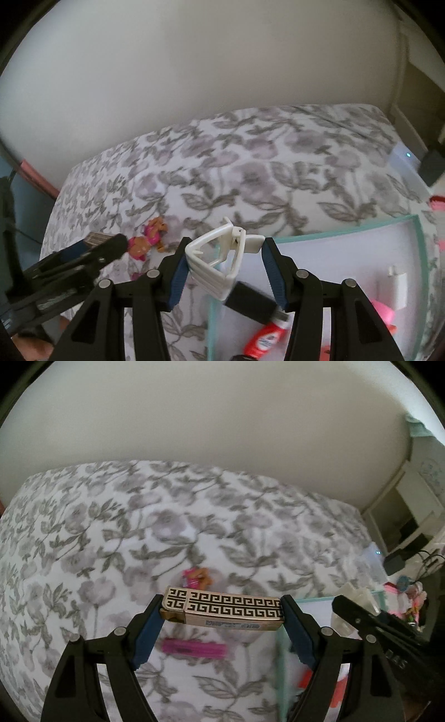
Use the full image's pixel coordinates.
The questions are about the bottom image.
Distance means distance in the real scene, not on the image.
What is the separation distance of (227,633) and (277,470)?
1.349 feet

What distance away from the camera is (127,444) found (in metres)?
0.333

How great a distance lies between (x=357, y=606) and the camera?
10.8cm

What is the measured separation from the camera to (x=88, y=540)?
23.2cm

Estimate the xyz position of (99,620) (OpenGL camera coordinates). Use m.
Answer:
(-0.171, -0.096, -0.179)

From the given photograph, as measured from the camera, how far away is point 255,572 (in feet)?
0.847

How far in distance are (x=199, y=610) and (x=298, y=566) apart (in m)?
0.233

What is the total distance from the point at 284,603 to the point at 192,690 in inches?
6.81

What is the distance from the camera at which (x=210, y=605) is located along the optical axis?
0.100 m

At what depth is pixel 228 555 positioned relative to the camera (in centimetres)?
26.4

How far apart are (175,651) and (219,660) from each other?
57 millimetres

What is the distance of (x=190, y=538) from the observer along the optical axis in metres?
0.268

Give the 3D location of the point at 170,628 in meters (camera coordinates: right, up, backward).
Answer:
(-0.066, -0.099, -0.199)

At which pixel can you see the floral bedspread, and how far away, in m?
[125, 533], 0.251 m

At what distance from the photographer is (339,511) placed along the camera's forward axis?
0.394 meters

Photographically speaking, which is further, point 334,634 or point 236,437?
point 236,437

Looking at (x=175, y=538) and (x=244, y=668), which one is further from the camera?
(x=175, y=538)

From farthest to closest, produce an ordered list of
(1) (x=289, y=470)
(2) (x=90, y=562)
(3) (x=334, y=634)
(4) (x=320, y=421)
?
(1) (x=289, y=470), (4) (x=320, y=421), (2) (x=90, y=562), (3) (x=334, y=634)
